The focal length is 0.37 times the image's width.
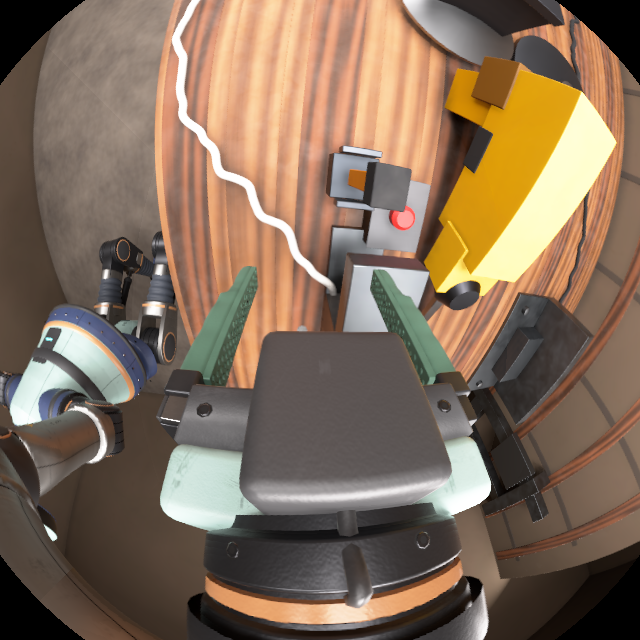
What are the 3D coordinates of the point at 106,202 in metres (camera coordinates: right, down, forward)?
(-1.196, -0.658, 0.842)

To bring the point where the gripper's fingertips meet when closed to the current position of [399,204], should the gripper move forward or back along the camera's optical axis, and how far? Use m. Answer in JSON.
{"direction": "forward", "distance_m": 0.032}

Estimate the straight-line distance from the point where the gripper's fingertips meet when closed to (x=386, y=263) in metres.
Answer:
0.137

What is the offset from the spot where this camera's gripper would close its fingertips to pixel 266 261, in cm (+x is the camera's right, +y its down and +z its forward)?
(-9.5, -7.8, 26.1)

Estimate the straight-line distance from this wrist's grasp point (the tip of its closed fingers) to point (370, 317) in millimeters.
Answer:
154

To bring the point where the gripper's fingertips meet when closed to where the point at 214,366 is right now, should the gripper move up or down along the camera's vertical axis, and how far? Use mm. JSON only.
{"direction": "down", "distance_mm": 47}

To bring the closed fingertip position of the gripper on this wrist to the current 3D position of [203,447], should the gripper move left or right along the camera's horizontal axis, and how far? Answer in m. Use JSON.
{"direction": "left", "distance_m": 0.025}

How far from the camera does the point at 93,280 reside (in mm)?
1095

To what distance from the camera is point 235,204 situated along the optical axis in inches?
14.00

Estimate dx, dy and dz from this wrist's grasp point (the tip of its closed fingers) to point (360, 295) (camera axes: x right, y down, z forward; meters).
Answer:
(0.051, 0.001, 0.114)

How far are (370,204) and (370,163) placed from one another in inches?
1.67

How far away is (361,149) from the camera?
0.258 meters

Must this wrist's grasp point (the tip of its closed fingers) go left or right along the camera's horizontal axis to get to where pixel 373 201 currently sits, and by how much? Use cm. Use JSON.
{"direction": "right", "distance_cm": 5.2}

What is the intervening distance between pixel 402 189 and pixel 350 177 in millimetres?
118

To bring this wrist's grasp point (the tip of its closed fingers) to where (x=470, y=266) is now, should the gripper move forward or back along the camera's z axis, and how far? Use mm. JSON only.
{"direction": "forward", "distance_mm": 116}

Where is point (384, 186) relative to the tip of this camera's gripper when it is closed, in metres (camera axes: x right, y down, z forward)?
(0.062, -0.090, 0.021)

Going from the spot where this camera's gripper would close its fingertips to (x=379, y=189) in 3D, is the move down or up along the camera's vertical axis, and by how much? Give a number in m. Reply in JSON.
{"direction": "up", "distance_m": 0.087}

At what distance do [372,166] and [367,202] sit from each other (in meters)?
0.036

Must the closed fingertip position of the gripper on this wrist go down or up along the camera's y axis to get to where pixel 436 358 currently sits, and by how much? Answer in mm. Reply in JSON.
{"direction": "down", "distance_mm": 46}

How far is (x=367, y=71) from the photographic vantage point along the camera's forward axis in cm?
23.0
